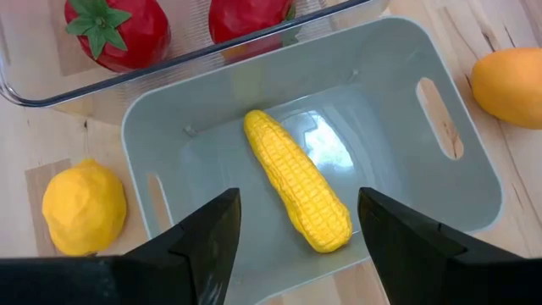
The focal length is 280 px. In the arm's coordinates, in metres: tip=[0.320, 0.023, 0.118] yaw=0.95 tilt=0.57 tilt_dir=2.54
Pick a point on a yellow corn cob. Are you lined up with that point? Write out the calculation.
Yellow corn cob: at (318, 214)
Where the gripper would land: (289, 208)
Offset right in the image ≈ 0.020 m
Offset up in the image ≈ -0.004 m
Image right, in the arm's axes = (cos(yaw), sin(yaw)) = (cos(0.95), sin(0.95)) = (0.582, 0.813)
Image up, in the arm's axes = (-sin(yaw), cos(yaw)) = (-0.813, 0.582)
Move = offset right × image right + offset up × image up = 0.020 × (0.582, 0.813) + (-0.004) × (-0.813, 0.582) = (0.015, 0.014) m
Goal = tip + move = (0.320, 0.023) + (0.015, 0.014) = (0.335, 0.037) m
Distance to move = √(0.015² + 0.014²) = 0.021 m
Lined up (within 0.02 m)? 0.021 ≥ 0.02, so no
